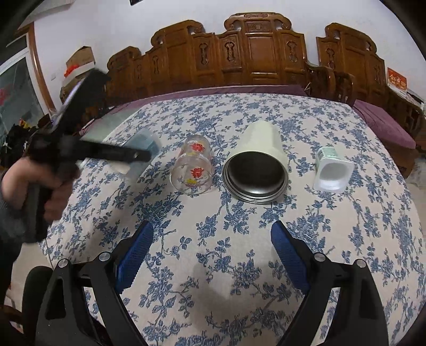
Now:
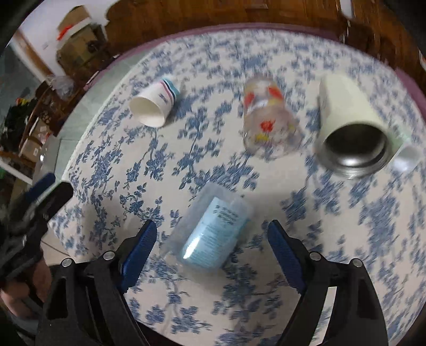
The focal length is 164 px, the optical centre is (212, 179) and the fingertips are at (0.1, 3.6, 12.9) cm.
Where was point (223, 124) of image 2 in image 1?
[168, 174]
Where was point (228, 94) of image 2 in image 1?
[177, 151]
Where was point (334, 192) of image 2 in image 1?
[244, 216]
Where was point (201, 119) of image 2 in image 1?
[156, 169]
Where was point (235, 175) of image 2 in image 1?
[168, 206]
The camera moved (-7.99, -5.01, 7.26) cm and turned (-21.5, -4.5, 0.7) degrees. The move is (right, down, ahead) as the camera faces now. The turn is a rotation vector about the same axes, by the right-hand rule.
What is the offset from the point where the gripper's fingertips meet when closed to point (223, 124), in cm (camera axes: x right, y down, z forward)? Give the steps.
In image 1: (168, 174)
Lens distortion: small
Corrected for the turn = (168, 174) rotated by (21.5, 4.5, -0.7) degrees = (178, 110)
Disparity in x = 178 − 223 = -45 px
Pixels from centre = 178 − 212 = -34 px
Depth = (focal length × move right − pixels from centre × move ahead) / disparity = (164 × (-7.99) − (-34) × 7.26) / (-45) = (-1310.36 − (-246.84)) / (-45) = -1063.52 / (-45) = 23.6 cm
Right of the camera ≈ 1.7 cm
Down from the camera ≈ -8.2 cm
Offset = (right, down, depth) − fingertips = (1.7, -8.2, 23.6) − (0.1, 3.6, 12.9) = (1.6, -11.8, 10.7) cm
Is that point where the fingertips would close? no
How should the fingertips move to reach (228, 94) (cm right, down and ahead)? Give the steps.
In image 1: (177, 151)
Lens distortion: noticeable, but triangulation still works here
Corrected for the turn = (177, 151) rotated by (21.5, 4.5, -0.7) degrees = (185, 81)
Disparity in x = 185 − 228 = -43 px
Pixels from centre = 185 − 212 = -27 px
Depth = (focal length × move right − pixels from centre × move ahead) / disparity = (164 × (-7.99) − (-27) × 7.26) / (-43) = (-1310.36 − (-196.02)) / (-43) = -1114.34 / (-43) = 25.9 cm
Right of the camera ≈ 2.8 cm
Down from the camera ≈ -14.9 cm
Offset = (right, down, depth) − fingertips = (2.8, -14.9, 25.9) − (0.1, 3.6, 12.9) = (2.7, -18.5, 13.0) cm
Is that point where the fingertips would close? no
